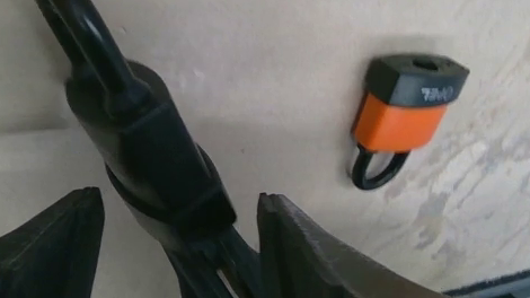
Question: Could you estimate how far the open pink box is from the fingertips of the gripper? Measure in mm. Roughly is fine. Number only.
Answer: Open pink box not found

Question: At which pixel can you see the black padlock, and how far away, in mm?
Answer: (142, 146), 124 mm

